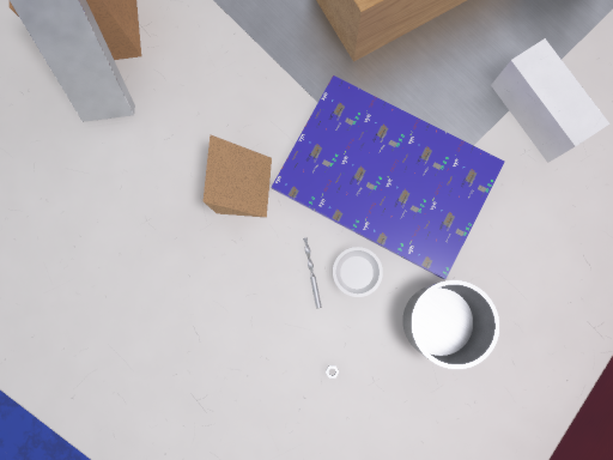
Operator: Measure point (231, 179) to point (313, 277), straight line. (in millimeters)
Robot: 143 mm
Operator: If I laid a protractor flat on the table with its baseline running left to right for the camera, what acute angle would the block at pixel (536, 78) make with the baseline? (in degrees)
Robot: 57 degrees
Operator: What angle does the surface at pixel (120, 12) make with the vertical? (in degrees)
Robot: 0 degrees
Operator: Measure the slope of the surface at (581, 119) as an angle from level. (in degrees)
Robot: 0 degrees
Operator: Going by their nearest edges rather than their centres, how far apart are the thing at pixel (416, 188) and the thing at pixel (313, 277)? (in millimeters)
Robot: 31 mm
